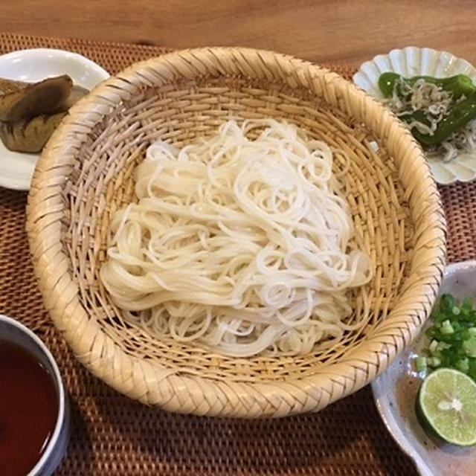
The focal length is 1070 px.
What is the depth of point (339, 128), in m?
0.668
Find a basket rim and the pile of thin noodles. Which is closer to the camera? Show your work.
Basket rim: at (195, 386), depth: about 53.7 cm
Pile of thin noodles: at (239, 245), depth: about 62.6 cm
Comparison: 53.7 < 62.6
Closer: basket rim
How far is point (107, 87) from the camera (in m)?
0.630
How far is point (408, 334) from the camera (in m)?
0.560
